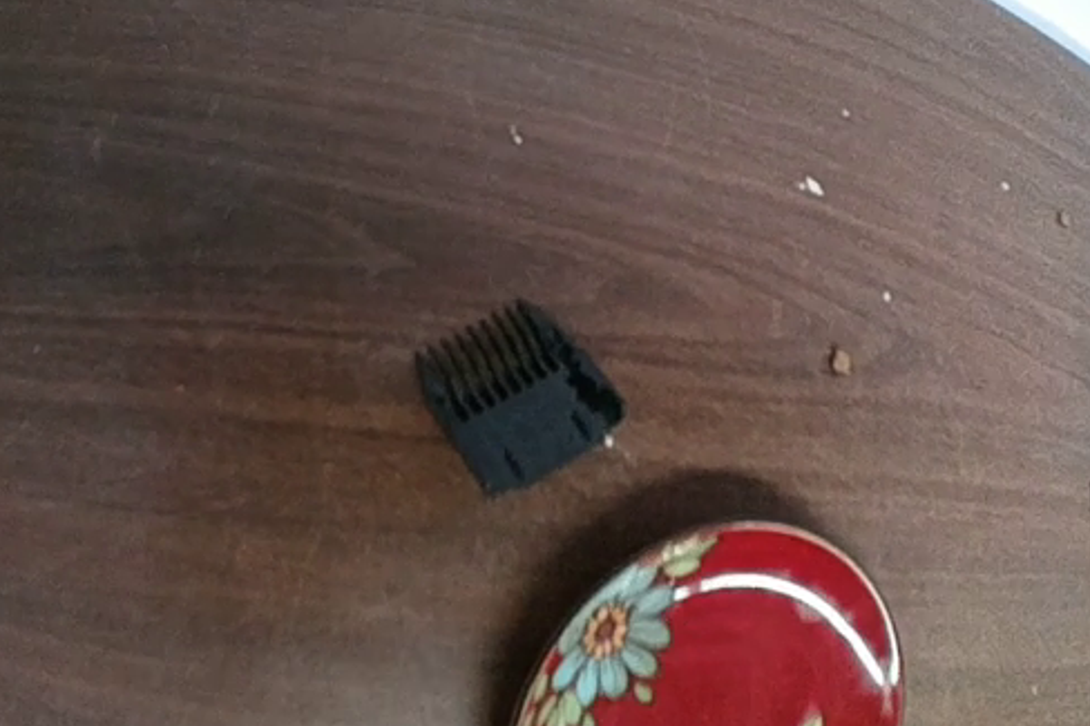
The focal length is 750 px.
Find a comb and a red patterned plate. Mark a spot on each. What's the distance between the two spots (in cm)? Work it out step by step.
Comb: pixel (517, 394), depth ≈ 23.4 cm
Red patterned plate: pixel (735, 660), depth ≈ 23.6 cm
Offset in the image plane ≈ 12.1 cm
Depth offset = 23.6 - 23.4 = 0.2 cm
Straight-line distance = √(offset in the image plane² + depth offset²) = √(12.1² + 0.2²) = 12.1 cm
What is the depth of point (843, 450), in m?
0.26
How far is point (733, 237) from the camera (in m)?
0.26
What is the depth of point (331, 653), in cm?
22.4
